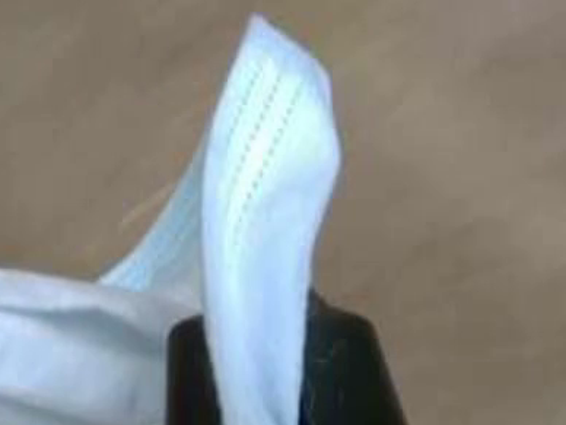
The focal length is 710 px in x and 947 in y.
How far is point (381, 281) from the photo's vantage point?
0.36 metres

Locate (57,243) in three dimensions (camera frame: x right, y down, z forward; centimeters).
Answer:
(-9.8, 1.0, 30.1)

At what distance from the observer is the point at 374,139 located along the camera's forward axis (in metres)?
0.41

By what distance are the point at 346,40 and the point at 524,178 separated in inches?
4.77

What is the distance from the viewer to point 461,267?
390 millimetres

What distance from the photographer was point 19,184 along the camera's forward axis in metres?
0.31

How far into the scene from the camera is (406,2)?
45.1 centimetres

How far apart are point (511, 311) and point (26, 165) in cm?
25.4

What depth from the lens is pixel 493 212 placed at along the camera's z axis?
41.8 cm

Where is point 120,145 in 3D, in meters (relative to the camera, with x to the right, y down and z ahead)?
(-0.078, -0.024, 0.338)

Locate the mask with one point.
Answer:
(253, 262)

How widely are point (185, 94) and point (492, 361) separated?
186 mm

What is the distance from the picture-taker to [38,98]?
0.33 metres

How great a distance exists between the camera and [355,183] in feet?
1.26
